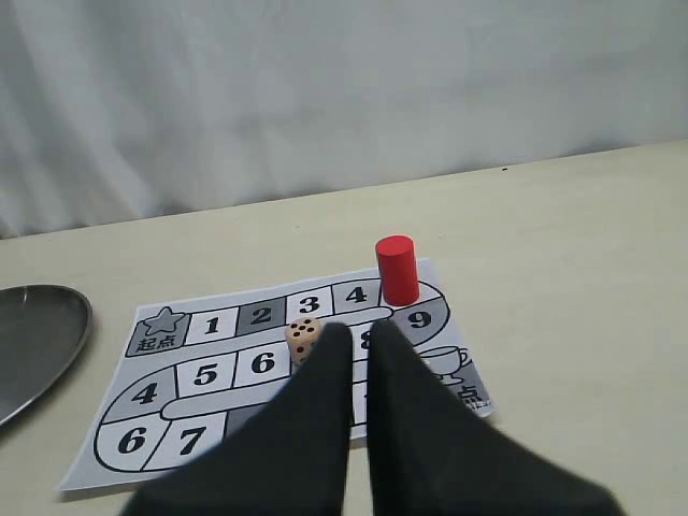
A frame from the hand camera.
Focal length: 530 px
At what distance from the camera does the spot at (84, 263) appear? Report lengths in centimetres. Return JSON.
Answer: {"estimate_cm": 65.2}
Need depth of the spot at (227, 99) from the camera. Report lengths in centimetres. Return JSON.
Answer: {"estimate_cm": 65.9}
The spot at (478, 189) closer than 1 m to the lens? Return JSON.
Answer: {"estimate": true}
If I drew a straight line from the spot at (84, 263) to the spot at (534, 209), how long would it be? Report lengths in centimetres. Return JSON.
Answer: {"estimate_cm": 53.5}
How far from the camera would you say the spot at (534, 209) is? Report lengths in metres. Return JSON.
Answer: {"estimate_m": 0.584}
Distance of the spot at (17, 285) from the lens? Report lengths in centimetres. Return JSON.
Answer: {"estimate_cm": 63.3}
